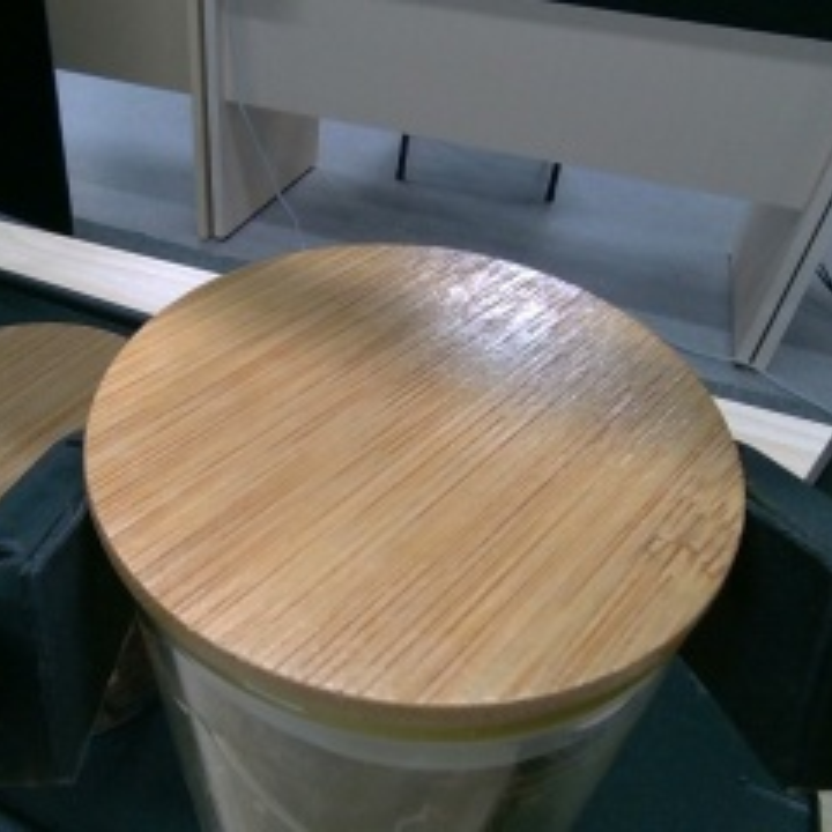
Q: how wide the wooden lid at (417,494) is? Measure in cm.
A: 5.5 centimetres
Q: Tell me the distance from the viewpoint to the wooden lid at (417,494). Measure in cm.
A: 6.2 centimetres
